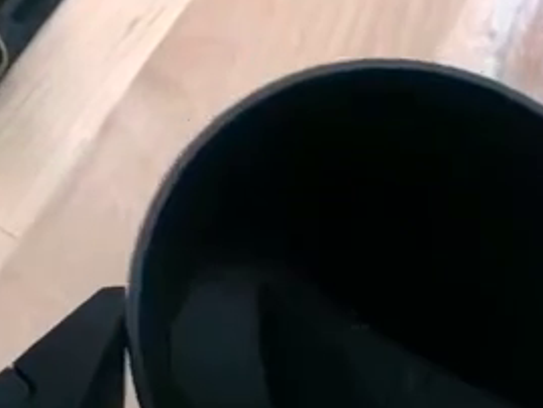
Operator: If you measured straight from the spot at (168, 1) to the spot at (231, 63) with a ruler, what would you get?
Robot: Approx. 3.8 centimeters
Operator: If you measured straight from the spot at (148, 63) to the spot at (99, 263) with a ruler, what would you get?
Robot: Approx. 8.1 centimeters
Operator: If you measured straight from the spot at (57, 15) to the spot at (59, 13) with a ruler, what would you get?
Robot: Approx. 0.1 centimeters
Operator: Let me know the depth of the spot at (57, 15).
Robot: Approx. 24.8 centimeters
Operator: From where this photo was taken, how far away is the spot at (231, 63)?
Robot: Approx. 25.3 centimeters
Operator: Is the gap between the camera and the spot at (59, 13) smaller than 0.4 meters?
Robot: Yep
